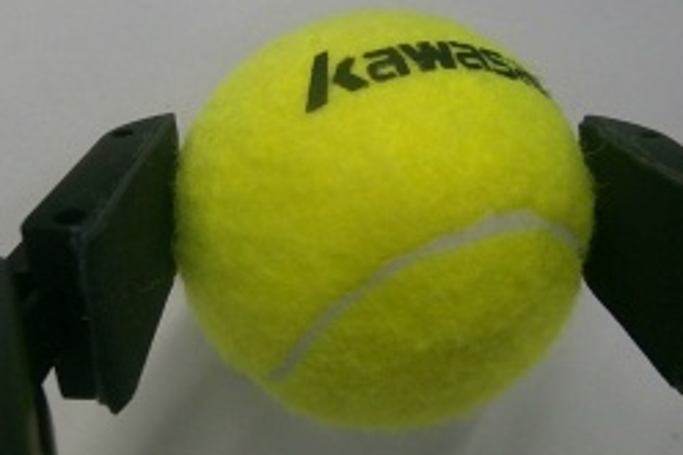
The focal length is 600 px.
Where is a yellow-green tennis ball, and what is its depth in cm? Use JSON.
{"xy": [384, 202], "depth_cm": 6.4}
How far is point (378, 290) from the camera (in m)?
0.07
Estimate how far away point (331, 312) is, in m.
0.07
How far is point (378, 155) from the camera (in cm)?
6.5
